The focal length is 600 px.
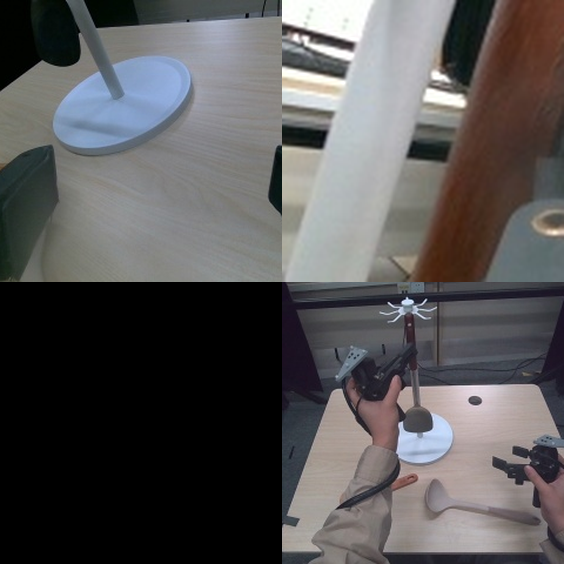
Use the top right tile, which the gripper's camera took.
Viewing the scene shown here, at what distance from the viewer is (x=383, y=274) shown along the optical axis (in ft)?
6.824

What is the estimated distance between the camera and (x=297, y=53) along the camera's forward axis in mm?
1668

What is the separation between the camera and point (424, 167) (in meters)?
1.757

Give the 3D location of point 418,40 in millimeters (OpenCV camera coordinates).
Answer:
(-1, -23, 137)

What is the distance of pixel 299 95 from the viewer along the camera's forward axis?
1.429 meters

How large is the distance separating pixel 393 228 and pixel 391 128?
1.664 m

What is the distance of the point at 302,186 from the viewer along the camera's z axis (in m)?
1.589

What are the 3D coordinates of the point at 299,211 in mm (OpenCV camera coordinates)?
(-291, 171, 1610)

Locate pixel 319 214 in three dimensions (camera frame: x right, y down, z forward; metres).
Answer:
(-0.023, 0.017, 0.149)

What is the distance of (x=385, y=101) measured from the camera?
5.54 inches

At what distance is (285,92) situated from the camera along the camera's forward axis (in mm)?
1412

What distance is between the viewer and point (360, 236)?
0.149 metres

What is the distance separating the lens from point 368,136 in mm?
143
